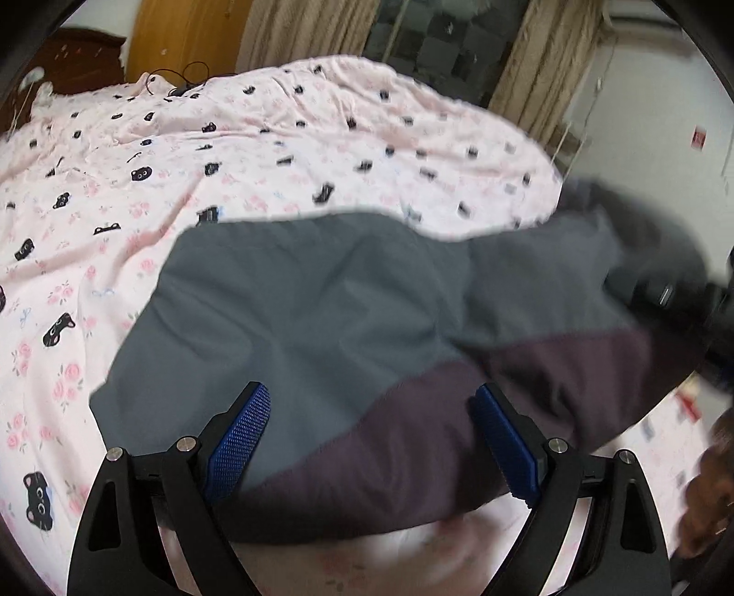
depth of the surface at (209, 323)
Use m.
About 0.122m from the camera.
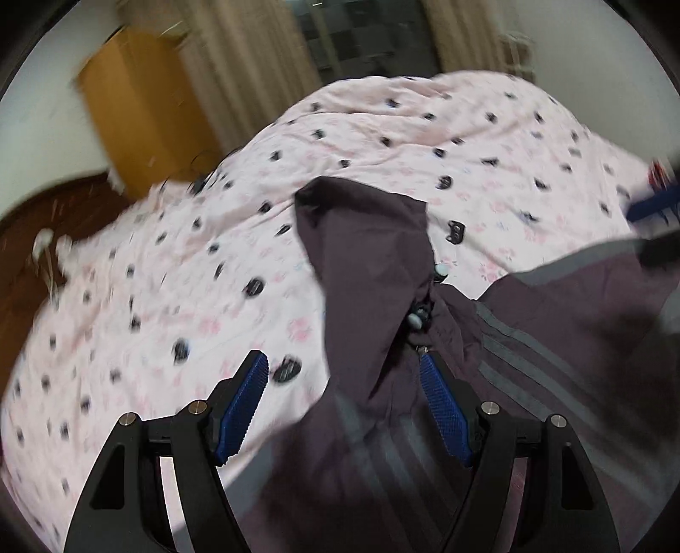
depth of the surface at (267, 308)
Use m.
About 0.314m from the camera.
